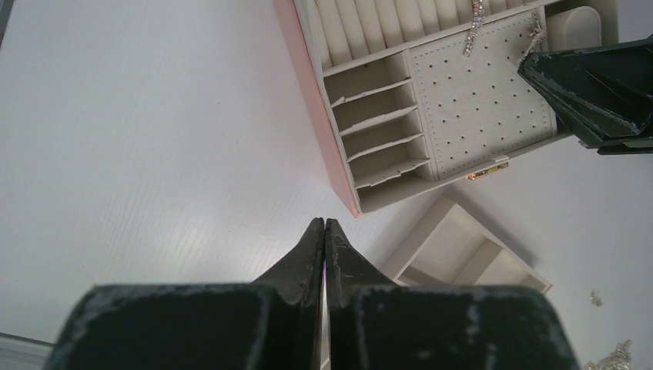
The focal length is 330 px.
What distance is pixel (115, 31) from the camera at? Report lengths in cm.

approx. 25.4 centimeters

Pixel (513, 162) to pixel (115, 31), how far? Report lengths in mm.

approx. 387 millimeters

